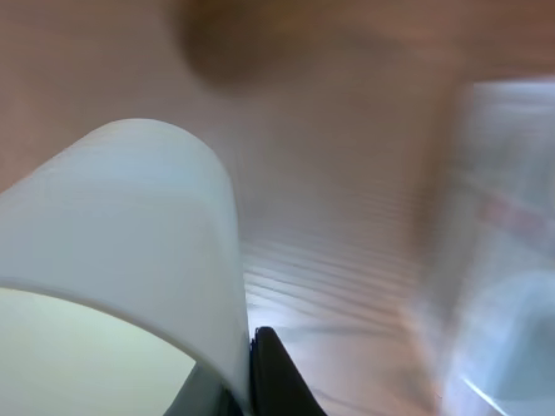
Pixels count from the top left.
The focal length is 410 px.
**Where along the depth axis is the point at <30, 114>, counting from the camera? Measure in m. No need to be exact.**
approximately 0.25 m

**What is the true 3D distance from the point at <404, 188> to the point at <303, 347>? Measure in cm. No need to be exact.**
approximately 14 cm

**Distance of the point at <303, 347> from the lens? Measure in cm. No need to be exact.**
approximately 31 cm

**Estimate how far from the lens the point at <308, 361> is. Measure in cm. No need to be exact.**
approximately 32 cm

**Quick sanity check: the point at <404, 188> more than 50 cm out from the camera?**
nope

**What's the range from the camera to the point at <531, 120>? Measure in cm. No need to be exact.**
approximately 27 cm

